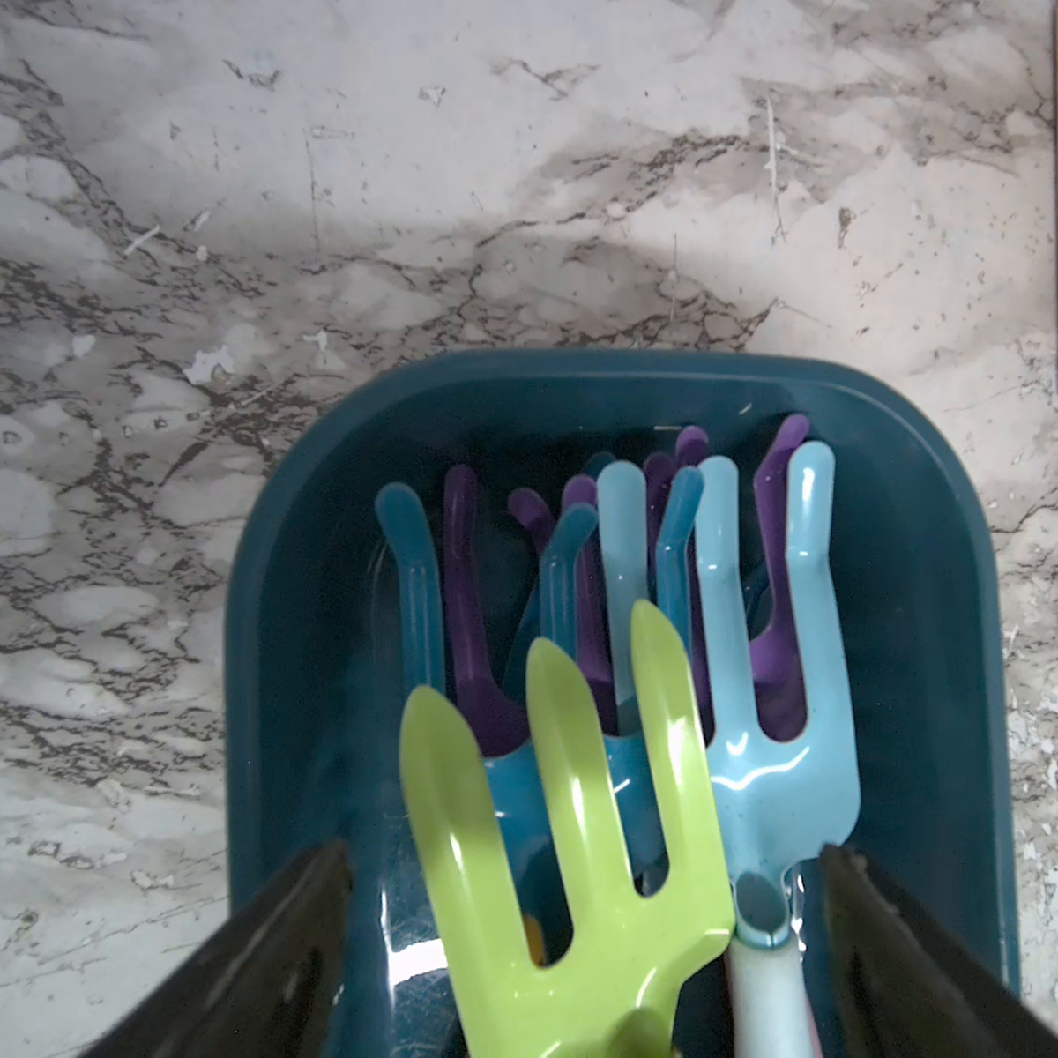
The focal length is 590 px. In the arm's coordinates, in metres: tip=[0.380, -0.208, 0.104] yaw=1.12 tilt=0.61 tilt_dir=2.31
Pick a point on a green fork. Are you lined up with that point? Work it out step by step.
Green fork: at (592, 1004)
Where the gripper would land, going straight down: (542, 809)
Gap right in the picture ≈ 0.009 m
Gap up in the picture ≈ -0.035 m
Picture right, in the arm's axes = (cos(yaw), sin(yaw)) = (cos(1.12), sin(1.12)) = (0.436, 0.900)
Picture up, in the arm's axes = (-sin(yaw), cos(yaw)) = (-0.900, 0.436)
Move = gap right × picture right + gap up × picture up = 0.009 × (0.436, 0.900) + (-0.035) × (-0.900, 0.436) = (0.035, -0.007) m
Goal = tip + move = (0.380, -0.208) + (0.035, -0.007) = (0.415, -0.215) m
Length of the move = √(0.035² + (-0.007)²) = 0.036 m
Lined up (within 0.02 m)? 0.036 ≥ 0.02, so no
